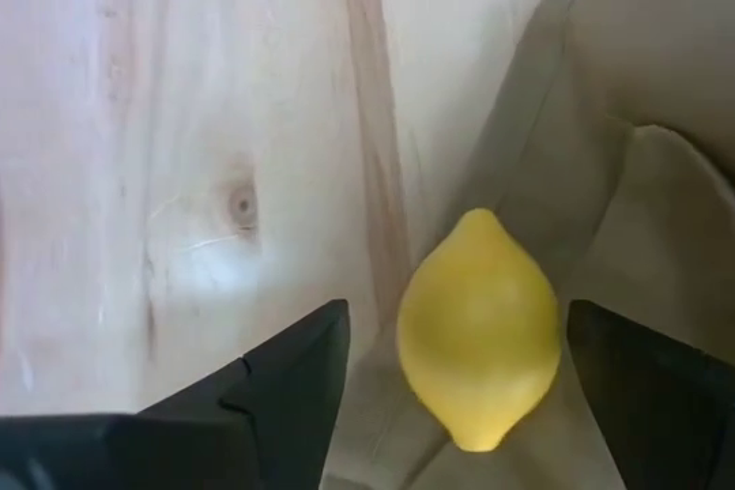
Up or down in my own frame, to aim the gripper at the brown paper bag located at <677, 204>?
up
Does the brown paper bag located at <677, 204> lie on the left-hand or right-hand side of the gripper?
right
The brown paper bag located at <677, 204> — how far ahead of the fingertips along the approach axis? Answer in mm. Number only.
15
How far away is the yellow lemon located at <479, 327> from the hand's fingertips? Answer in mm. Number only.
4
